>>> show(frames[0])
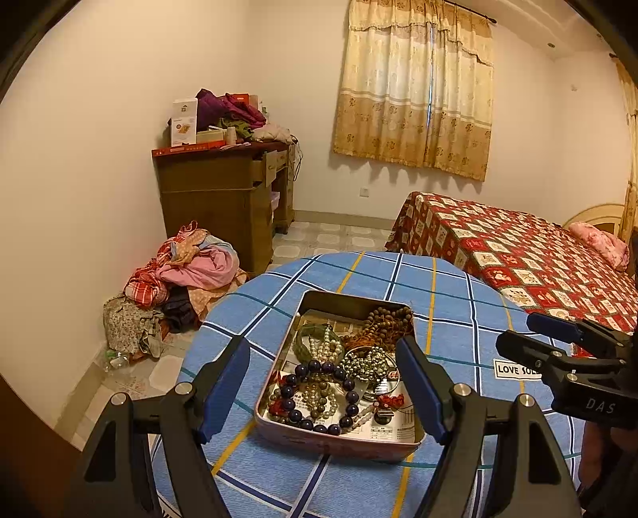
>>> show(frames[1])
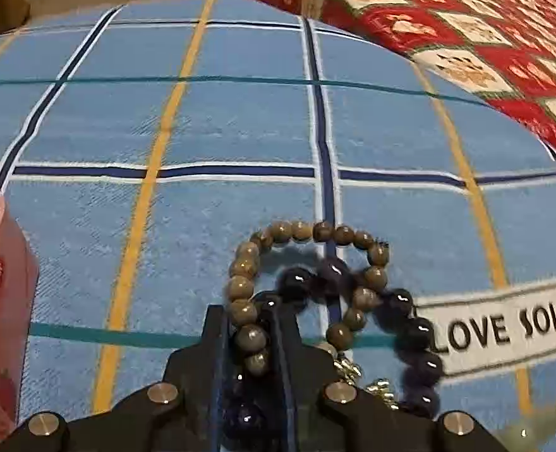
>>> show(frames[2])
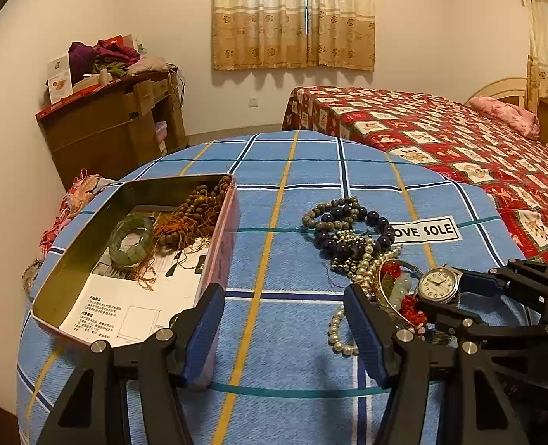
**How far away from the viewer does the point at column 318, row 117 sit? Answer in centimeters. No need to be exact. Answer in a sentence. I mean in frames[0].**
Measured from the camera, the point at column 318, row 117 is 182 centimeters away.

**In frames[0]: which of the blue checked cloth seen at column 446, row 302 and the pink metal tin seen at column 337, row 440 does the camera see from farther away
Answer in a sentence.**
Of the pair the blue checked cloth seen at column 446, row 302 and the pink metal tin seen at column 337, row 440, the one farther out is the blue checked cloth.

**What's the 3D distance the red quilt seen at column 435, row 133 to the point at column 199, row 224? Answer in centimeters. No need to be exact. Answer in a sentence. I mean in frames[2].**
The distance from the red quilt seen at column 435, row 133 to the point at column 199, row 224 is 62 centimeters.

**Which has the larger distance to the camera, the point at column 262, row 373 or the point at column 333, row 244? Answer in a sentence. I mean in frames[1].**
For the point at column 262, row 373 versus the point at column 333, row 244, the deeper object is the point at column 333, row 244.

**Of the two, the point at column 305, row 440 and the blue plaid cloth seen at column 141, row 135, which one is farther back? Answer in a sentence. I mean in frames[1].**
Of the point at column 305, row 440 and the blue plaid cloth seen at column 141, row 135, the one with the larger depth is the blue plaid cloth seen at column 141, row 135.

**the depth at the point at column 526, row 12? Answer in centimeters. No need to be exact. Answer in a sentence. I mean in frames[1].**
Seen from the camera, the point at column 526, row 12 lies at a depth of 59 centimeters.

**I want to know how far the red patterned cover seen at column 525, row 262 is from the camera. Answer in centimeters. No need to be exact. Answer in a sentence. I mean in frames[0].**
The camera sees the red patterned cover seen at column 525, row 262 at a depth of 57 centimeters.

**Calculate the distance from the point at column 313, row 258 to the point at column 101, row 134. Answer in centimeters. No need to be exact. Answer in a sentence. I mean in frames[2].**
The actual distance between the point at column 313, row 258 and the point at column 101, row 134 is close to 120 centimeters.

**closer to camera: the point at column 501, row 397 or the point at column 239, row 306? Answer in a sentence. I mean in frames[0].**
Of the point at column 501, row 397 and the point at column 239, row 306, the camera is closer to the point at column 501, row 397.

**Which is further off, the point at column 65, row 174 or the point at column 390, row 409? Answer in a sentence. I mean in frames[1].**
Of the point at column 65, row 174 and the point at column 390, row 409, the one with the larger depth is the point at column 65, row 174.

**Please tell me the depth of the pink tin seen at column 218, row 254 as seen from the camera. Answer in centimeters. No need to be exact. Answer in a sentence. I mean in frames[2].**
The camera sees the pink tin seen at column 218, row 254 at a depth of 17 centimeters.

